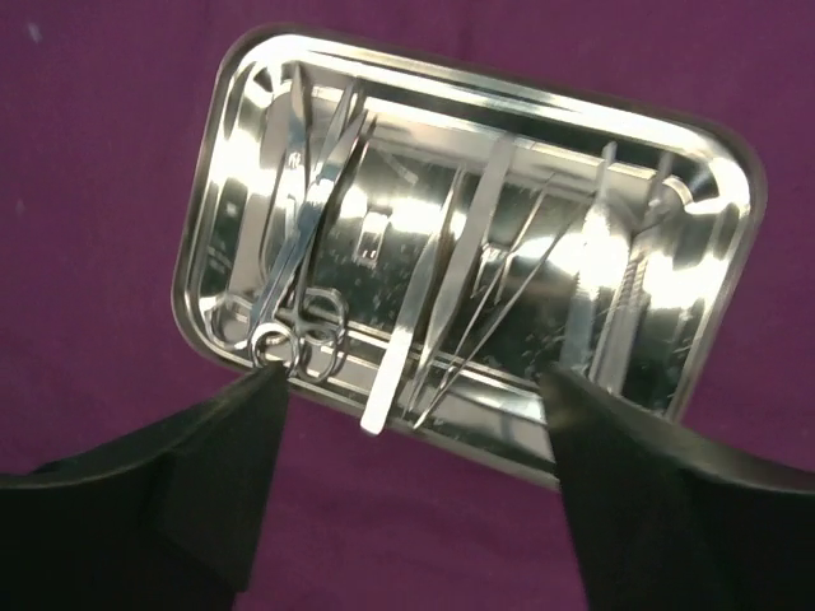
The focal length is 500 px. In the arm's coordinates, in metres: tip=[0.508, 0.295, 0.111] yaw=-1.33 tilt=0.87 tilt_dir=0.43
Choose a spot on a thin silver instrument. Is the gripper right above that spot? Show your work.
Thin silver instrument: pixel (423, 279)
Going straight down, the gripper lands at: (456, 346)
Gap right in the image ≈ -0.015 m
Gap up in the image ≈ 0.030 m
Image right, in the arm's axes = (cos(yaw), sin(yaw)) = (cos(-1.33), sin(-1.33)) = (0.238, -0.971)
Image up, in the arm's axes = (-sin(yaw), cos(yaw)) = (0.971, 0.238)
Move = gap right · image right + gap up · image up = -0.015 · (0.238, -0.971) + 0.030 · (0.971, 0.238) = (0.026, 0.022) m
New position = tip + move = (0.508, 0.295) + (0.026, 0.022) = (0.534, 0.317) m
Length of the move = √(0.026² + 0.022²) = 0.034 m
Lined up (within 0.02 m)? 0.034 ≥ 0.02, so no
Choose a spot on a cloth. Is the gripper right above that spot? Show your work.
Cloth: pixel (386, 522)
Going straight down, the gripper lands at: (456, 346)
Gap right in the image ≈ -0.036 m
Gap up in the image ≈ -0.090 m
Image right, in the arm's axes = (cos(yaw), sin(yaw)) = (cos(-1.33), sin(-1.33)) = (0.238, -0.971)
Image up, in the arm's axes = (-sin(yaw), cos(yaw)) = (0.971, 0.238)
Move = gap right · image right + gap up · image up = -0.036 · (0.238, -0.971) + (-0.090) · (0.971, 0.238) = (-0.096, 0.014) m
New position = tip + move = (0.508, 0.295) + (-0.096, 0.014) = (0.412, 0.309) m
Length of the move = √((-0.096)² + 0.014²) = 0.097 m
Lined up (within 0.02 m)? 0.097 ≥ 0.02, so no
